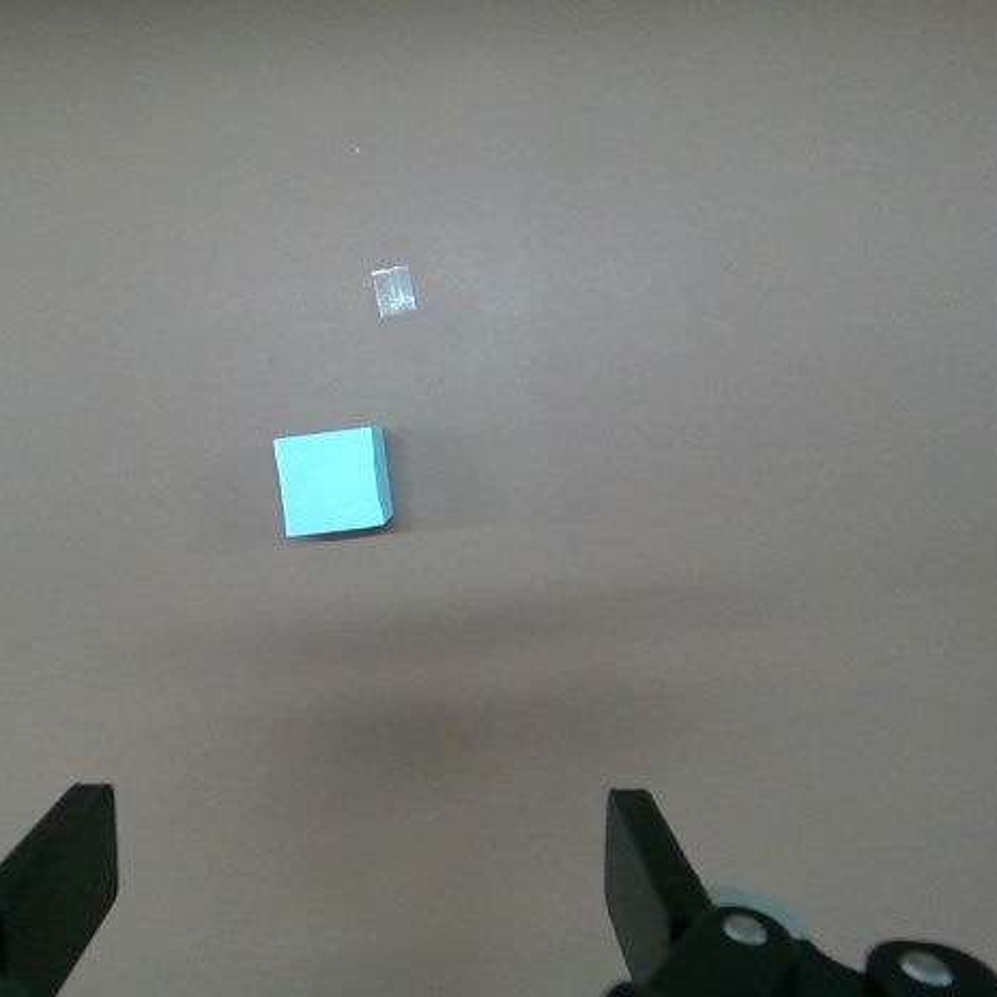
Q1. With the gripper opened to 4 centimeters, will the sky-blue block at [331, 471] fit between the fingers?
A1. No.

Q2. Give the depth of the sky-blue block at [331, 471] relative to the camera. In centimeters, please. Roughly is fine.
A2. Roughly 50 centimeters from the viewpoint.

